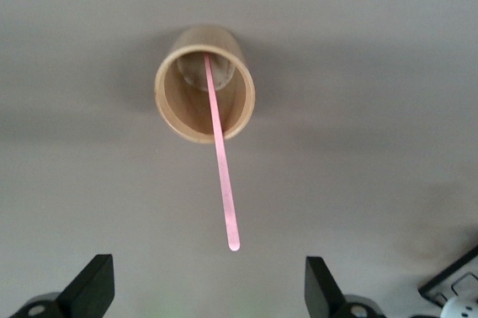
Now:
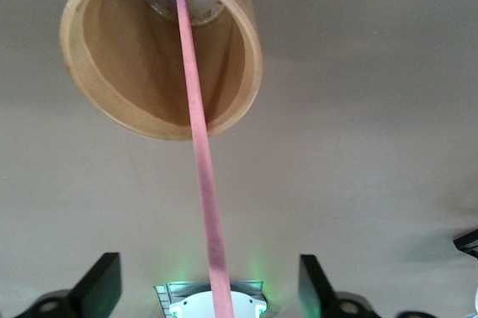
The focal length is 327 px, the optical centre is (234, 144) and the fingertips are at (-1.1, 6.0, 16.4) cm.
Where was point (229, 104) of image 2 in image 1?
[235, 122]
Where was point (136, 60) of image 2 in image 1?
[180, 102]
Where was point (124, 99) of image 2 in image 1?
[176, 117]
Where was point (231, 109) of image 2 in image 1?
[237, 124]
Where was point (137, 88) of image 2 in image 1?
[181, 115]
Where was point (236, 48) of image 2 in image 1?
[239, 94]
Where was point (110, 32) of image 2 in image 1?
[169, 84]
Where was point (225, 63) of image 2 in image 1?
[232, 106]
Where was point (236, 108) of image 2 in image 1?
[240, 123]
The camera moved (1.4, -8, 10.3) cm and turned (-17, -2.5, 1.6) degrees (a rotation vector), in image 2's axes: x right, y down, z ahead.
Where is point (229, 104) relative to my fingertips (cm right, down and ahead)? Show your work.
In image 1: (235, 122)
Lens distortion: small
Without the rotation = (235, 122) rotated by (17, 2.5, -1.6) degrees = (248, 19)
Parallax in y = 19 − 104 = -85 px
Pixels from centre = 19 − 144 = -125 px
Depth = (focal length × move down − pixels from centre × move ahead) / parallax = (327 × (-8) − (-125) × 10.3) / (-85) = (-2616 − (-1287.5)) / (-85) = -1328.5 / (-85) = 15.6 cm
Right of the camera = (x − centre x) × depth / focal length = (229 − 234) × 15.6 / 327 = -0.2 cm
Down from the camera = (y − centre y) × depth / focal length = (104 − 144) × 15.6 / 327 = -1.9 cm
From the fingertips = (right, down, depth) − fingertips = (-0.2, -1.9, 15.6) − (-1.1, 6.0, 16.4) = (0.9, -7.9, -0.8) cm
Between the fingers? no
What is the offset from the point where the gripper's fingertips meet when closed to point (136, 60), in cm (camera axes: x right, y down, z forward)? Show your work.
In image 1: (180, 102)
Lens distortion: small
Without the rotation = (180, 102) rotated by (17, 2.5, -1.6) degrees = (188, -2)
Parallax in y = -2 − 60 = -62 px
Pixels from centre = -2 − 144 = -146 px
Depth = (focal length × move down − pixels from centre × move ahead) / parallax = (327 × (-8) − (-146) × 10.3) / (-62) = (-2616 − (-1503.8)) / (-62) = -1112.2 / (-62) = 17.9 cm
Right of the camera = (x − centre x) × depth / focal length = (136 − 234) × 17.9 / 327 = -5.4 cm
Down from the camera = (y − centre y) × depth / focal length = (60 − 144) × 17.9 / 327 = -4.6 cm
From the fingertips = (right, down, depth) − fingertips = (-5.4, -4.6, 17.9) − (-1.1, 6.0, 16.4) = (-4.3, -10.6, 1.5) cm
Between the fingers? no
